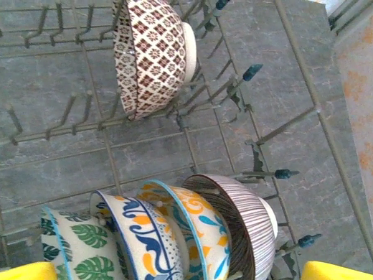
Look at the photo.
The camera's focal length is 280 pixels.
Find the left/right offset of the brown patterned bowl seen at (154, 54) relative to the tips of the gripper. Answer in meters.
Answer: Around 0.019 m left.
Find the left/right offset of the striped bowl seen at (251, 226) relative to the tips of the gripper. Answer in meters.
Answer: Around 0.051 m right.
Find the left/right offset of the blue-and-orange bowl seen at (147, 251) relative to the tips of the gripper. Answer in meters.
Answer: Around 0.020 m left.
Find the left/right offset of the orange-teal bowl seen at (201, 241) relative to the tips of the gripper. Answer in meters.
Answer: Around 0.015 m right.
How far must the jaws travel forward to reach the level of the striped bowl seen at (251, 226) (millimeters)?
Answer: About 93 mm along the axis.
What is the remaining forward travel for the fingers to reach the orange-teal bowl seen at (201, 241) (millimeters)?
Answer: Close to 84 mm.
